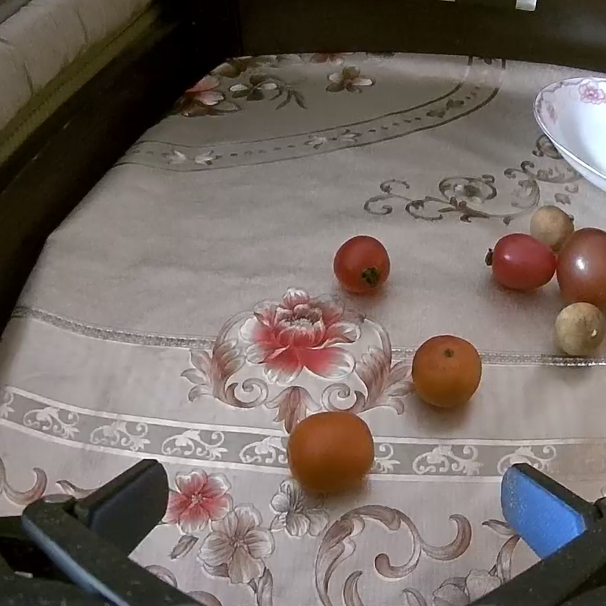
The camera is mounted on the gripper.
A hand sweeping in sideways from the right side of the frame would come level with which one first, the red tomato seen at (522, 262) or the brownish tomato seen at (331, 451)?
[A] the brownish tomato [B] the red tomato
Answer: B
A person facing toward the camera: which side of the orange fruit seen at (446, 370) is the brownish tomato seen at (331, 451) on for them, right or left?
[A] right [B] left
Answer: A
